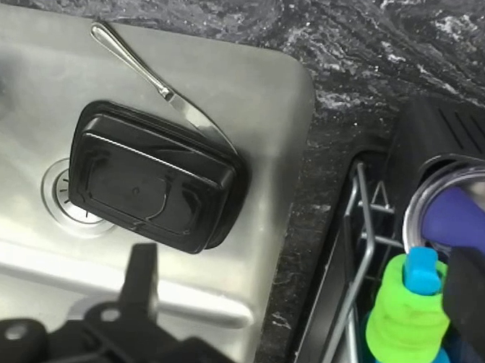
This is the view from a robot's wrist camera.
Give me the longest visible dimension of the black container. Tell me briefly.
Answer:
Roughly 8.7 inches at its longest.
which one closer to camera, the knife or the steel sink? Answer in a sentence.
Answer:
That's the knife.
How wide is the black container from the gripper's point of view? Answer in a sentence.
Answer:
I'd estimate 5.8 inches.
